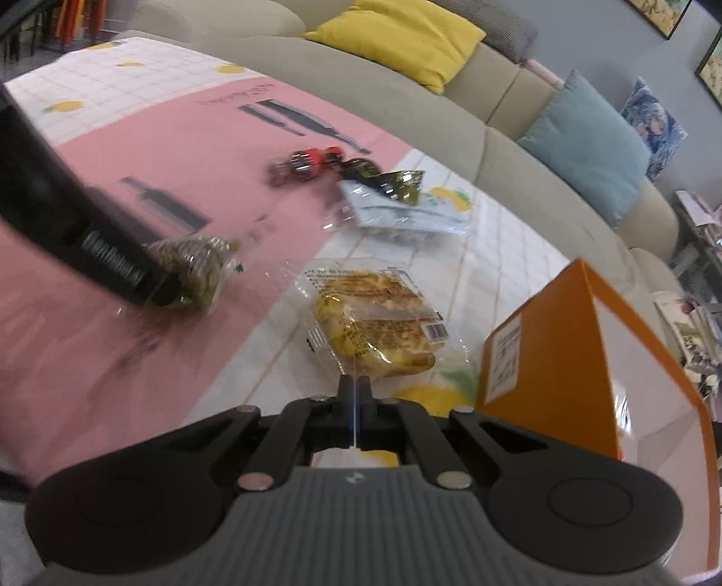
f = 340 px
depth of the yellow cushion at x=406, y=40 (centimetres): 77.0
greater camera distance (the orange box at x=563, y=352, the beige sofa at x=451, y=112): beige sofa
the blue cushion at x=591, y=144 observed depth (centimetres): 81.9
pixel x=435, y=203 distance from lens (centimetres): 33.7
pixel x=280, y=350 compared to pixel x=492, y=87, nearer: pixel x=280, y=350
